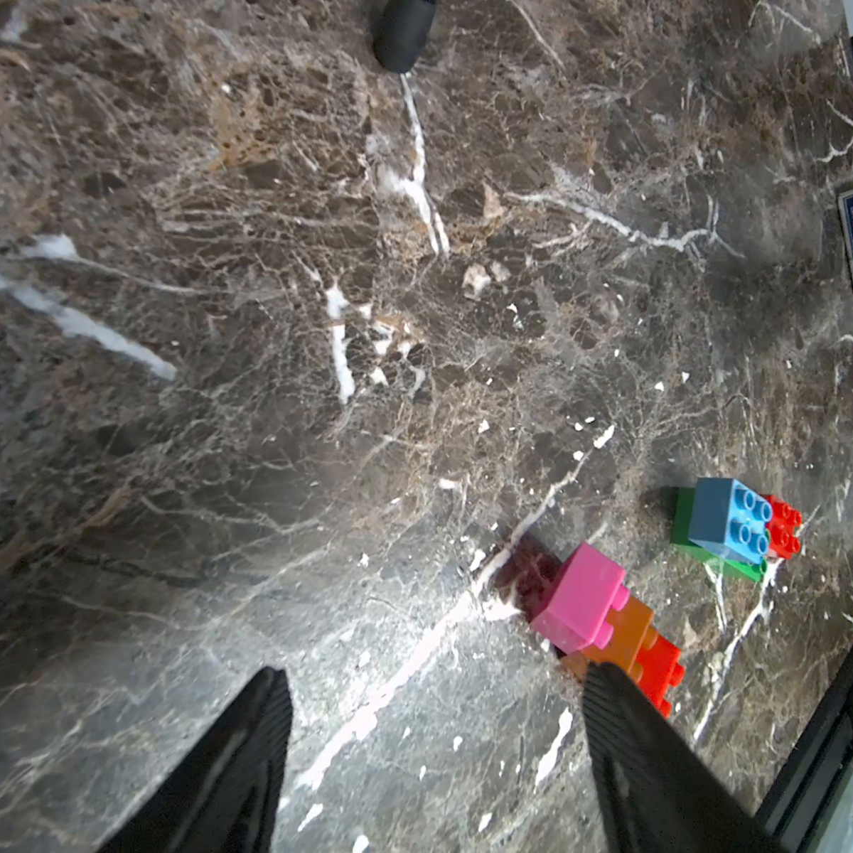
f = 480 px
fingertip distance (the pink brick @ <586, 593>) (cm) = 11
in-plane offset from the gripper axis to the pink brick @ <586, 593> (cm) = 6 to the right, 5 down
